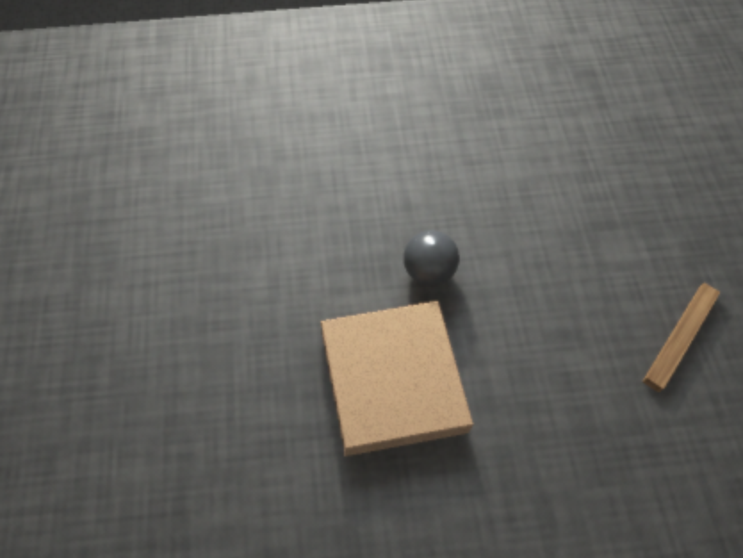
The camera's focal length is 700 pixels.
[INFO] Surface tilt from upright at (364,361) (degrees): 90
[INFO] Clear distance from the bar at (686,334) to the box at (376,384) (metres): 0.125
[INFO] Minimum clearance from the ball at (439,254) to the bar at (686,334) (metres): 0.143
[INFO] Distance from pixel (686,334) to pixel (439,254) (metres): 0.179
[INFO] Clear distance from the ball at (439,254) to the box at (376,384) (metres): 0.014
